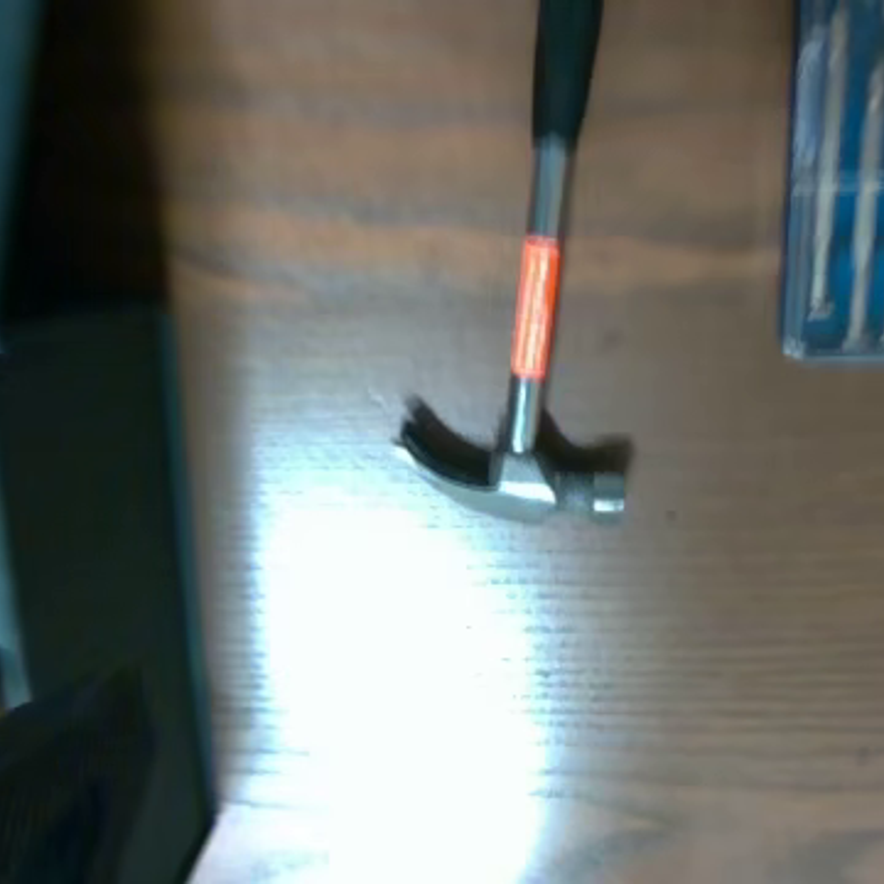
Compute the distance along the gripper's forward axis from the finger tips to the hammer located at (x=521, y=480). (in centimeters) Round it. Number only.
13
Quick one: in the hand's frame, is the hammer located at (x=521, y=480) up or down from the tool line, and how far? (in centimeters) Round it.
down by 3
